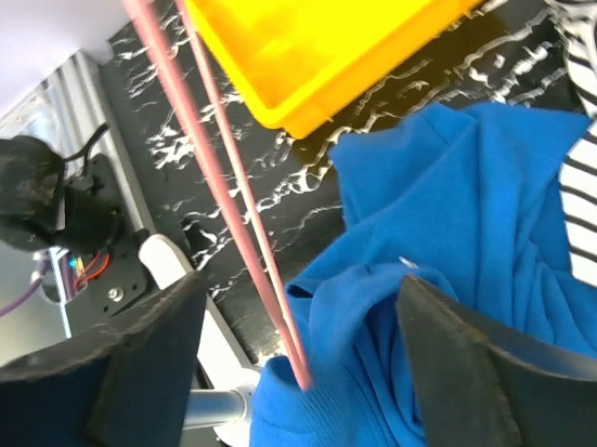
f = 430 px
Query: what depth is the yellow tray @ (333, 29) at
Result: ~430mm
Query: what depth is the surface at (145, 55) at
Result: ~547mm
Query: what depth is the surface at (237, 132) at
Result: ~441mm
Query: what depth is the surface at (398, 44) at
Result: ~361mm
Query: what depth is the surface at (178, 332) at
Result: ~120mm
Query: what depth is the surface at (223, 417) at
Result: ~276mm
